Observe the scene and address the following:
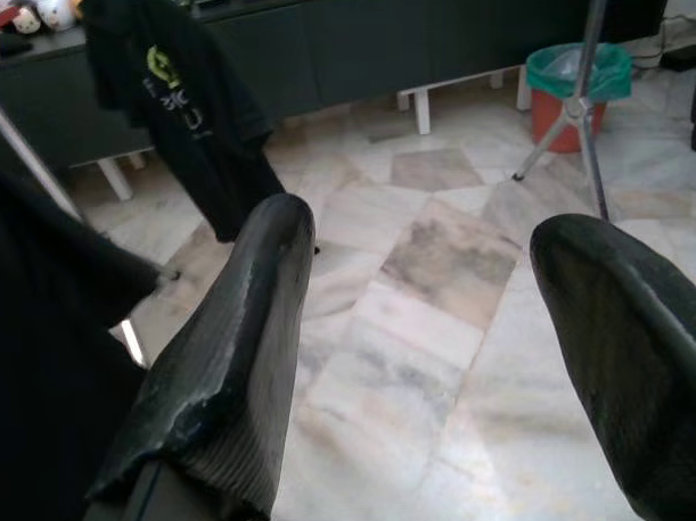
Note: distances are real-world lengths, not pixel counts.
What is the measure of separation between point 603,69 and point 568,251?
4.241 ft

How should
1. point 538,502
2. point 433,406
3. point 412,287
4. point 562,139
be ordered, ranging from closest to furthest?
point 538,502 < point 433,406 < point 412,287 < point 562,139

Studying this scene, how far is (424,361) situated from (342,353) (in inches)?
6.36

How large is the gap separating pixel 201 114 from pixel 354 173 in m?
0.665

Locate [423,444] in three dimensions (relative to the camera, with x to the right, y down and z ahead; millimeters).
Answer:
(126, 307, 760)

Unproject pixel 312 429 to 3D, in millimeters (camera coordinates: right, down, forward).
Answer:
(-62, 299, 808)

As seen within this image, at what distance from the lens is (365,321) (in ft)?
3.129

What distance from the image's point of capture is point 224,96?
25.49 inches

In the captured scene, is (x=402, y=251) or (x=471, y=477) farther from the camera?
(x=402, y=251)

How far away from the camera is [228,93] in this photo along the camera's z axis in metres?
0.644

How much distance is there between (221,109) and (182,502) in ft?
2.198

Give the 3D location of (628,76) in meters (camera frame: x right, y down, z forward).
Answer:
(0.700, -0.460, 1.119)

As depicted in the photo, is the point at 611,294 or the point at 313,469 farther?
the point at 313,469

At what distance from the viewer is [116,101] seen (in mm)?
826

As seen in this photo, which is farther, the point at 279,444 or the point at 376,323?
the point at 376,323

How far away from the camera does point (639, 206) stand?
107.7cm

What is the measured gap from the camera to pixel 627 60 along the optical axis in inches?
44.33

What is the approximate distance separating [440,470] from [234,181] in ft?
1.970

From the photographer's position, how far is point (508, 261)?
3.317 feet

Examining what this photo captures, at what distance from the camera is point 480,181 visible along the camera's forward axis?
1.224 metres

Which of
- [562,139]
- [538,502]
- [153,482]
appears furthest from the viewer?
[562,139]

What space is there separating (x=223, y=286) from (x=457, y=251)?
102.3 cm

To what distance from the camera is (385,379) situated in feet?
2.802
